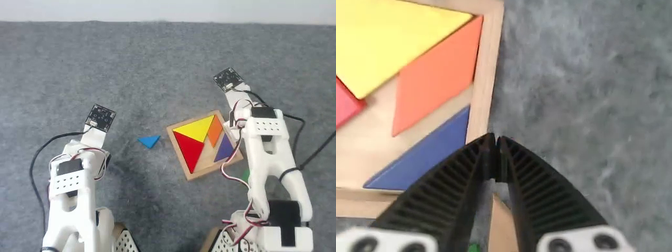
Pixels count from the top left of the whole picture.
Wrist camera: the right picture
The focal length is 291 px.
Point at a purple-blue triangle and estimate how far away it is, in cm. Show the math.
Position in the image: (423, 154)
Edges: (381, 189), (467, 123)
Size in pixels = sqrt((467 - 381)**2 + (189 - 123)**2) = 108 px
Actual size ~ 5.7 cm
Distance from the camera = focal length * actual size / size in pixels = 291 * 5.7 / 108 = 15.4 cm
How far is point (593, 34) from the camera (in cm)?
16.9
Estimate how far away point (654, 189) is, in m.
0.192
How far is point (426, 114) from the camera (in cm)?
15.5
